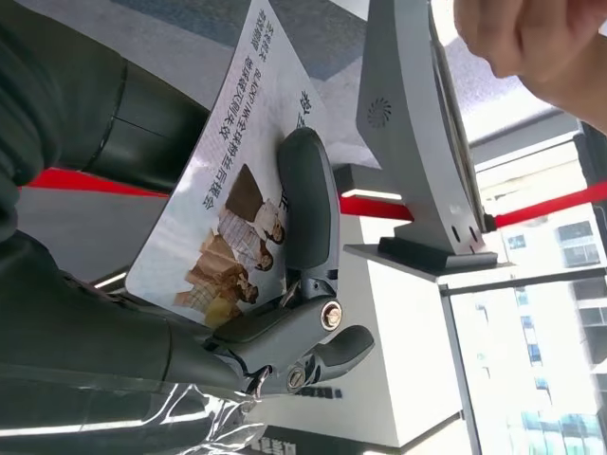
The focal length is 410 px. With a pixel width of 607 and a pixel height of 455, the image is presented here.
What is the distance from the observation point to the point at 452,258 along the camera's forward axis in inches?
42.14

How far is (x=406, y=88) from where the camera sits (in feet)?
4.062

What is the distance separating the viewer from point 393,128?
1.250 metres

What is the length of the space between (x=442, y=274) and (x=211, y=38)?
1.350 m

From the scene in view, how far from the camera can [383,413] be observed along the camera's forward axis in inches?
118.13

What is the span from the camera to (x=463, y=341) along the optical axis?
3738 millimetres

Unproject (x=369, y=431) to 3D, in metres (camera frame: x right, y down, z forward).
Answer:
(0.501, 1.554, 3.065)

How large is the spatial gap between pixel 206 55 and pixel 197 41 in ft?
0.340

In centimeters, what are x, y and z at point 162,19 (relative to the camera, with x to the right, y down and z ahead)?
(-54.1, -79.9, 156.4)

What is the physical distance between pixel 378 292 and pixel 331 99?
1.578m

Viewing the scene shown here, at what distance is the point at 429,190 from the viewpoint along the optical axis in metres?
1.152

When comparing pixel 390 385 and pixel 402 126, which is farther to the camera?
pixel 390 385

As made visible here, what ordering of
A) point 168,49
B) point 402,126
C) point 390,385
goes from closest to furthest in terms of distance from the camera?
point 402,126 < point 168,49 < point 390,385

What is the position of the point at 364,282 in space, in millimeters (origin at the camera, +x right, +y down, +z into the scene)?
(485, 434, 3240)

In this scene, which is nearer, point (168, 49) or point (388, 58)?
point (388, 58)

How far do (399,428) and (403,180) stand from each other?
7.821ft

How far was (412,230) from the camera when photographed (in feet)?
3.879

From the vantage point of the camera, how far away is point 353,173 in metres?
3.537

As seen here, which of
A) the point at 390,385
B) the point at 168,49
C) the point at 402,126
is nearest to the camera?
the point at 402,126

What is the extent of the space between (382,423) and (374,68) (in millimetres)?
2616

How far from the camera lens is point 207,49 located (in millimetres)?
1773

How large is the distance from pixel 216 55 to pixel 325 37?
489 mm
